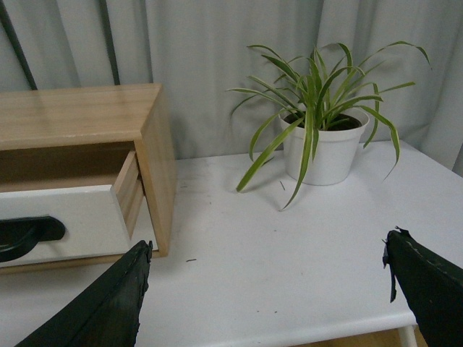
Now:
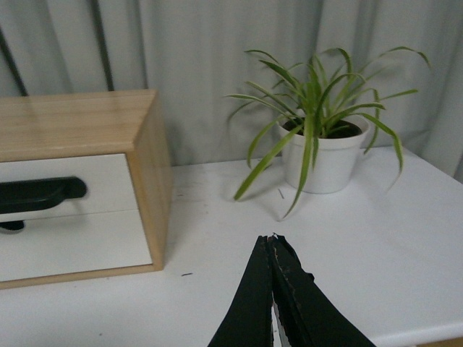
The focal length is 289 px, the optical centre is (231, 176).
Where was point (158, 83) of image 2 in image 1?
[163, 78]
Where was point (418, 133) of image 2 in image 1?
[418, 127]
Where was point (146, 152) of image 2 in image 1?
[152, 142]
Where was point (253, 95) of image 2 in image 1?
[255, 89]
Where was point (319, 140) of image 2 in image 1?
[319, 132]
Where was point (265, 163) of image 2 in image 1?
[266, 155]
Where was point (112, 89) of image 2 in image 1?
[119, 83]
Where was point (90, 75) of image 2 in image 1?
[96, 70]
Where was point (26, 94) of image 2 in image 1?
[36, 89]
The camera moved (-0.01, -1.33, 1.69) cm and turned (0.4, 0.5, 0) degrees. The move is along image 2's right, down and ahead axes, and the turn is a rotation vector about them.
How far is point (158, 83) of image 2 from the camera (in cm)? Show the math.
Same point in image 1: (163, 78)
Lens distortion: small
Without the rotation = (163, 78) rotated by (-0.4, -0.5, 0) degrees = (160, 80)
Shift in y = 80 - 83 = -3 px, too small to triangulate
Depth by eye ≈ 59.4 cm
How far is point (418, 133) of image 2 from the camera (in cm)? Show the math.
Same point in image 1: (418, 127)
Lens distortion: small
Without the rotation = (418, 127) rotated by (-0.4, -0.5, 0) degrees = (414, 129)
Shift in x = 414 - 418 = -4 px, too small to triangulate
Depth by eye ≈ 74.5 cm
